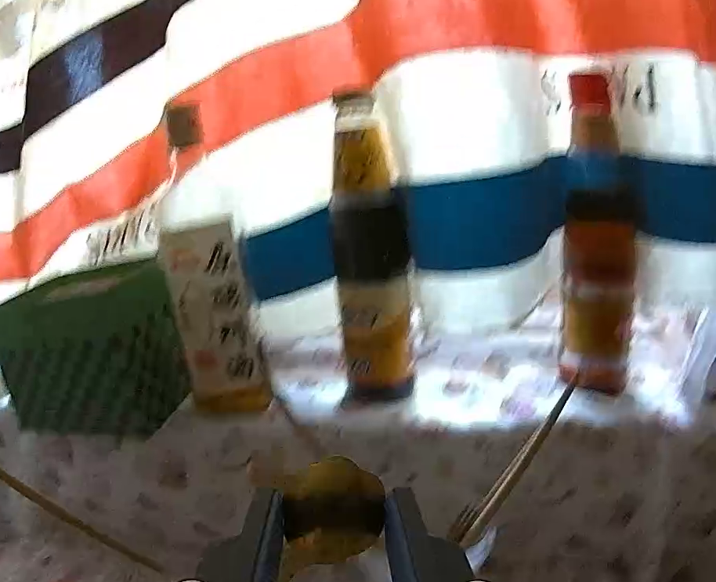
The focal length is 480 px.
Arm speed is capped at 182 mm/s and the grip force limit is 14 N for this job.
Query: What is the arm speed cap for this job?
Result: 182 mm/s
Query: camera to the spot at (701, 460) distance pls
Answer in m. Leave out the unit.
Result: 0.298
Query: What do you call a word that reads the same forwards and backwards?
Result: A palindrome
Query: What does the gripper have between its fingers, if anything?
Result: A rounded yellowish-brown object
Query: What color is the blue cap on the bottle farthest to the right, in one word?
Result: Red
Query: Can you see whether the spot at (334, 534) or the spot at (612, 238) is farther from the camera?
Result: spot at (612, 238)
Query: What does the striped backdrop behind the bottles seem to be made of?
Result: Fabric
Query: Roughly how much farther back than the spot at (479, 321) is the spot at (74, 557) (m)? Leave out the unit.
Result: 0.071
